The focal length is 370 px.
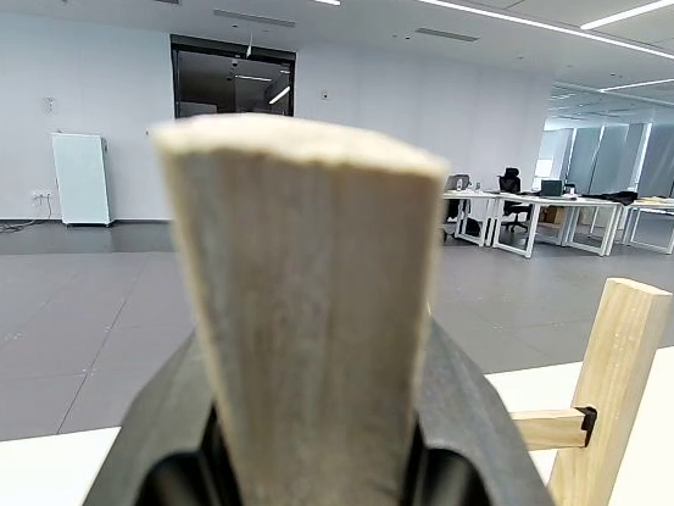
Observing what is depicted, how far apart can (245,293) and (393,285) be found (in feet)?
0.06

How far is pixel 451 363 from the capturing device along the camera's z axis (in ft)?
0.21

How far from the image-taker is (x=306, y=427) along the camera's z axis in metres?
0.05

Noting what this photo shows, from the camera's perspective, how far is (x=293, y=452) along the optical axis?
0.06 meters

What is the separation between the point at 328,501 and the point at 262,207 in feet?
0.16

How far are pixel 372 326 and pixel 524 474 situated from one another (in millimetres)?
31

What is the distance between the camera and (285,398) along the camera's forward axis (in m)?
0.05

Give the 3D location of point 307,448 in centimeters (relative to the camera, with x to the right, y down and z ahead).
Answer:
(-0.5, 3.1, 5.6)

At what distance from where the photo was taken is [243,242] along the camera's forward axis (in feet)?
0.15

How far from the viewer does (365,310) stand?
0.157ft

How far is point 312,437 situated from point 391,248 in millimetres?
32

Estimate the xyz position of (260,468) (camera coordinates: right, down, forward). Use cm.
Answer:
(-1.2, 3.5, 5.7)

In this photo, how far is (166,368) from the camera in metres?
0.07

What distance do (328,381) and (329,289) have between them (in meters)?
0.01

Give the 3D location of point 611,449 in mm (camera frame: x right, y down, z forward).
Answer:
(147, 106, 190)

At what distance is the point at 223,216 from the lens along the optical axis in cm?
4.5

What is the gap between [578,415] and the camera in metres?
0.20
